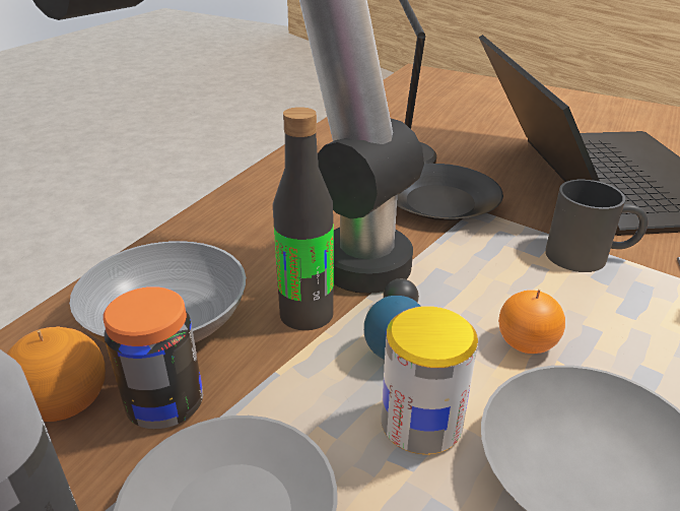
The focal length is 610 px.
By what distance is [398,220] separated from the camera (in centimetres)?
85.8

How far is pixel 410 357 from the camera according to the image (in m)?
0.463

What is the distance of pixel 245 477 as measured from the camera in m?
0.494

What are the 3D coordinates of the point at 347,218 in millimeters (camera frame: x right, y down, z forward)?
(9, -41, 693)

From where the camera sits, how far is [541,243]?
80.8 centimetres

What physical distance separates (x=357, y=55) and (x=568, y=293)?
36.8 cm

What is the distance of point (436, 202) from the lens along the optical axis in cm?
89.4

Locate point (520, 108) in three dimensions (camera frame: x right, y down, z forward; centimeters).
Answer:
(29.6, -24.1, 99.4)

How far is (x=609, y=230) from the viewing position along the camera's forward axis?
72.2 centimetres

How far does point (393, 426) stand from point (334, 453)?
56mm

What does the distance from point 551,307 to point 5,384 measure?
0.473m

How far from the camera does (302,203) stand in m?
0.578

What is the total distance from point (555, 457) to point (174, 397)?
33.1 centimetres

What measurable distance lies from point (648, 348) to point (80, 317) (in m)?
0.587

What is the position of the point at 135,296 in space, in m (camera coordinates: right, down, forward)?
(-0.173, 0.034, 0.521)

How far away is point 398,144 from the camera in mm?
658

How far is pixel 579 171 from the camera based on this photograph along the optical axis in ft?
2.696
